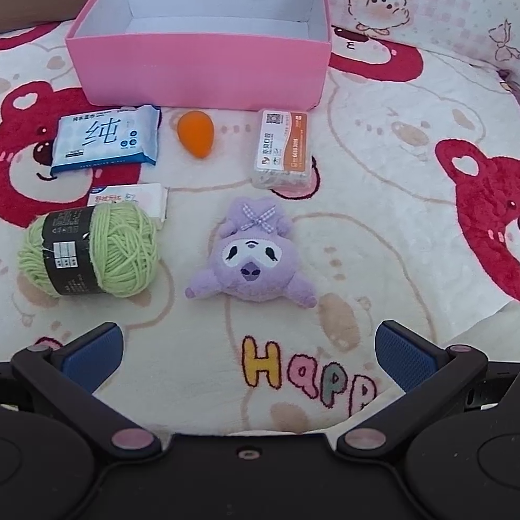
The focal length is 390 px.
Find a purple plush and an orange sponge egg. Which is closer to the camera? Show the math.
Purple plush: pixel (252, 253), depth ≈ 32.7 cm
Orange sponge egg: pixel (196, 133), depth ≈ 40.5 cm
Compare the depths: 32.7 < 40.5
Closer: purple plush
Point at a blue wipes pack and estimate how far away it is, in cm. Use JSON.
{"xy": [107, 140], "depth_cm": 40.5}
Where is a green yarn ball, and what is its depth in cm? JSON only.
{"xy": [93, 251], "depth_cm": 28.8}
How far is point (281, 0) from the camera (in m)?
0.499
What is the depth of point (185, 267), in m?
0.357
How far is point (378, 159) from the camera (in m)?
0.423
